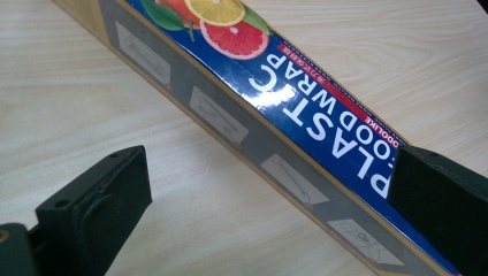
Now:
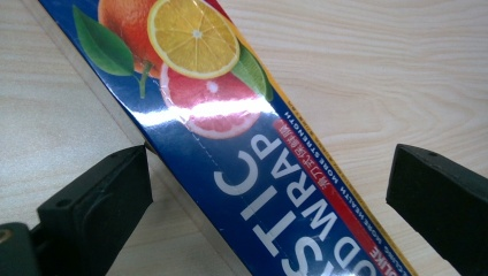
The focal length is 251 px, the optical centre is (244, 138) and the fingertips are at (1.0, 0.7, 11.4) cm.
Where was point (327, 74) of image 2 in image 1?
[306, 39]
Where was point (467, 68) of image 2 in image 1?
[417, 19]
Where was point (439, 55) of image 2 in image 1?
[391, 13]
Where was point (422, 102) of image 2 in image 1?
[387, 50]
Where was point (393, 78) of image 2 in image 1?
[358, 35]
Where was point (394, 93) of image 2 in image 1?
[362, 46]
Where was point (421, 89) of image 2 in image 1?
[384, 40]
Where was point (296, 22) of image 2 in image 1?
[272, 5]
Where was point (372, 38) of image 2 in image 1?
[334, 8]
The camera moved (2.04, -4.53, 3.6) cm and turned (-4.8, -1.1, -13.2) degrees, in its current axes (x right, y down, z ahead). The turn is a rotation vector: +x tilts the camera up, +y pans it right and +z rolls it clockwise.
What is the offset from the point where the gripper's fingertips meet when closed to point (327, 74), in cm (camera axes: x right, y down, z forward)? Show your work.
Same point in image 1: (306, 39)
Lens distortion: small
Without the rotation = (306, 39) rotated by (4.8, 1.1, 13.2) degrees = (338, 32)
Parallax in y = 32 - 74 = -42 px
Pixels from centre = 32 - 138 = -106 px
Depth = (focal length * move down - pixels from centre * move ahead) / parallax = (251 * (-4.53) - (-106) * 3.6) / (-42) = (-1137.03 - (-381.6)) / (-42) = -755.43 / (-42) = 18.0 cm
Right of the camera = (x - centre x) * depth / focal length = (327 - 244) * 18.0 / 251 = 6.0 cm
Down from the camera = (y - centre y) * depth / focal length = (74 - 138) * 18.0 / 251 = -4.6 cm
From the fingertips = (right, down, depth) - fingertips = (6.0, -4.6, 18.0) - (1.0, 0.7, 11.4) = (5.0, -5.3, 6.6) cm
Between the fingers? no
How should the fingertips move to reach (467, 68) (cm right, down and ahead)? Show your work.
Same point in image 1: (417, 19)
Lens distortion: small
Without the rotation = (417, 19) rotated by (4.8, 1.1, 13.2) degrees = (457, 37)
Parallax in y = 37 - 68 = -31 px
Pixels from centre = 37 - 138 = -101 px
Depth = (focal length * move down - pixels from centre * move ahead) / parallax = (251 * (-4.53) - (-101) * 3.6) / (-31) = (-1137.03 - (-363.6)) / (-31) = -773.43 / (-31) = 24.9 cm
Right of the camera ≈ 22.4 cm
Down from the camera ≈ -7.0 cm
From the fingertips = (right, down, depth) - fingertips = (22.4, -7.0, 24.9) - (1.0, 0.7, 11.4) = (21.4, -7.7, 13.5) cm
Between the fingers? no
